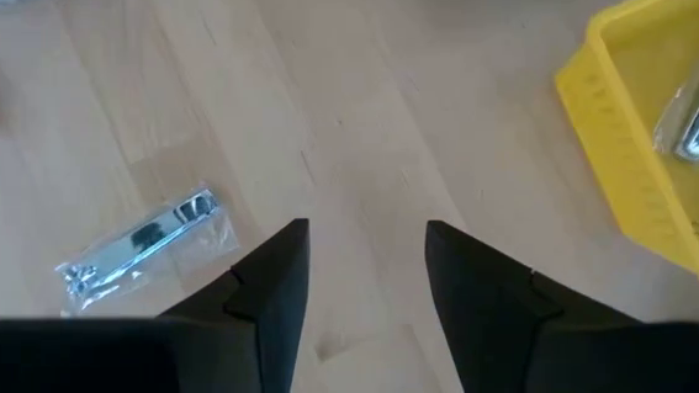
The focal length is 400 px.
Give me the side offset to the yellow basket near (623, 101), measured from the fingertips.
94 millimeters to the right
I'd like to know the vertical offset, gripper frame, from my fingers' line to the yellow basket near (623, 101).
28 millimeters up
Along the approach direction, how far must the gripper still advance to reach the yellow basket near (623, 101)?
~48 millimeters
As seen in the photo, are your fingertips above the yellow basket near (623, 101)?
no
